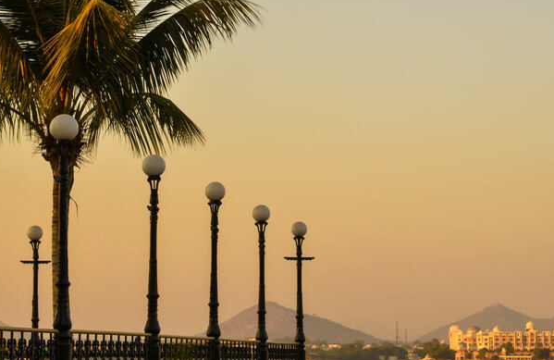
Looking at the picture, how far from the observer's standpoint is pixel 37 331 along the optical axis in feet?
54.1

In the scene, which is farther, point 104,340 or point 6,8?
point 6,8

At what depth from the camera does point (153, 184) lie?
68.1ft

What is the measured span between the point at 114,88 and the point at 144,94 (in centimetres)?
176

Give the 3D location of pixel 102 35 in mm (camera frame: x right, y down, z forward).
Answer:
(-3394, -2802, 22444)

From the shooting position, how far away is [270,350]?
29.0 metres

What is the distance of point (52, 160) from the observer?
81.0 ft

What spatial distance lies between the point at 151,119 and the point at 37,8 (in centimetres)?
351

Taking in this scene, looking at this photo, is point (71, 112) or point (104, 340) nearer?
point (104, 340)

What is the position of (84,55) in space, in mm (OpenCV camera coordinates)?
(-3828, -2486, 23021)

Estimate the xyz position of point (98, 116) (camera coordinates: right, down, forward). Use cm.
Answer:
(-404, -144, 2617)

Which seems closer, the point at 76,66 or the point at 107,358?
the point at 107,358

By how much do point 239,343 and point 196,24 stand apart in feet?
24.2

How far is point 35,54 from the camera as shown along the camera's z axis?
2453cm

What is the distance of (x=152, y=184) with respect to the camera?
2074cm

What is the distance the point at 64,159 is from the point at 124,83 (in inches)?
274

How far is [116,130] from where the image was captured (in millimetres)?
26351

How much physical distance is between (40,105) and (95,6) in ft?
11.7

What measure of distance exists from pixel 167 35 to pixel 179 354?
6.96m

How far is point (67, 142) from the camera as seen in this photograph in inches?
677

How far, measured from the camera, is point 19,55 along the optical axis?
24.0 m
